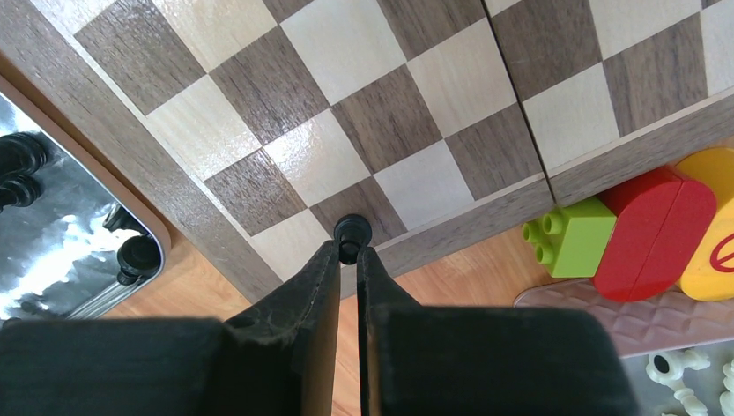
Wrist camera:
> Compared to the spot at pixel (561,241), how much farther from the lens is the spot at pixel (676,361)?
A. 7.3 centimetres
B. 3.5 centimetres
A
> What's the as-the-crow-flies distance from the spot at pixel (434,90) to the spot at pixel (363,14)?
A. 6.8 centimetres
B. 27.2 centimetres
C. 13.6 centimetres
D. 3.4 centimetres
D
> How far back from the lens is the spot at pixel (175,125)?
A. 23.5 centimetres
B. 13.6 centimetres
B
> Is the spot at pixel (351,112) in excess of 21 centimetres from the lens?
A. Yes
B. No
B
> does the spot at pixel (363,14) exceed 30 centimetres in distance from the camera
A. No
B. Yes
A
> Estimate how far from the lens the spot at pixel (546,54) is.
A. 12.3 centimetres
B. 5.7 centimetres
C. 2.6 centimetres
A
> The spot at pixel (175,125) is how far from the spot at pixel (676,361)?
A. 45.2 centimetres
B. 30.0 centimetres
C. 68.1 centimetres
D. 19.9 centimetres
B
